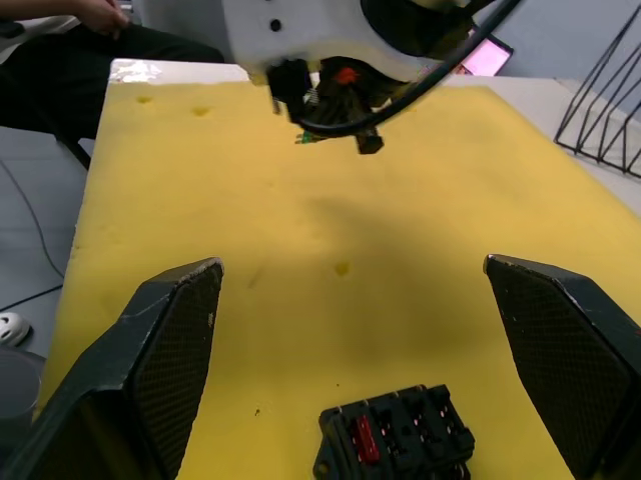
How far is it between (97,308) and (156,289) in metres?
0.188

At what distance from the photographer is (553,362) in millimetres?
76

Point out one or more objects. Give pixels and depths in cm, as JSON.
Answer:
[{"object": "red fuse", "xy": [364, 438], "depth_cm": 17.5}]

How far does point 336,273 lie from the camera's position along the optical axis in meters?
0.282

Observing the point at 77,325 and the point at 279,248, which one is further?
the point at 279,248

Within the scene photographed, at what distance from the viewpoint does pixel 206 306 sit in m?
0.091

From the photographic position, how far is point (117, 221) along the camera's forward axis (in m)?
0.284

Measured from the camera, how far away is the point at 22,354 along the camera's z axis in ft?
1.191

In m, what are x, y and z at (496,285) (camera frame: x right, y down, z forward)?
(0.045, 0.012, 0.101)

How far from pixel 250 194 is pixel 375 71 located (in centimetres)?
16.3

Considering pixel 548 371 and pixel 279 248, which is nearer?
pixel 548 371

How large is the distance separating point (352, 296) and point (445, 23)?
0.549 ft

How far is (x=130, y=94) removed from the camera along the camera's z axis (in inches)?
16.59

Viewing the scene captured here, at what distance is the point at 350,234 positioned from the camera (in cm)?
31.4

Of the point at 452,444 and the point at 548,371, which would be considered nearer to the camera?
the point at 548,371

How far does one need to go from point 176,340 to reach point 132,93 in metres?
0.430

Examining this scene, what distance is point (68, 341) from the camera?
215 mm

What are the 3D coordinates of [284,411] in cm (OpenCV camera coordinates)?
(-1.8, 9.0, 20.6)
